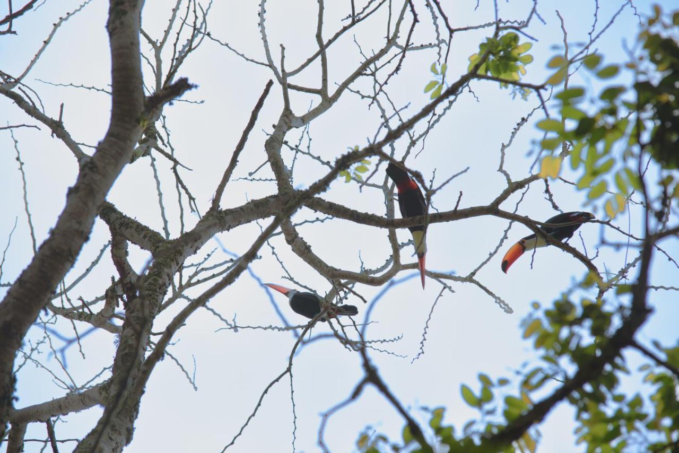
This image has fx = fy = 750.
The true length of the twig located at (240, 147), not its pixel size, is 0.6m.
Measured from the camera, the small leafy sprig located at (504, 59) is 2.8m away.
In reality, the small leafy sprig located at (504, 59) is 0.2m wide.
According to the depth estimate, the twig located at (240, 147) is 3.1m from the camera.
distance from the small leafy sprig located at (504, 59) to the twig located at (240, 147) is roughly 1.1m
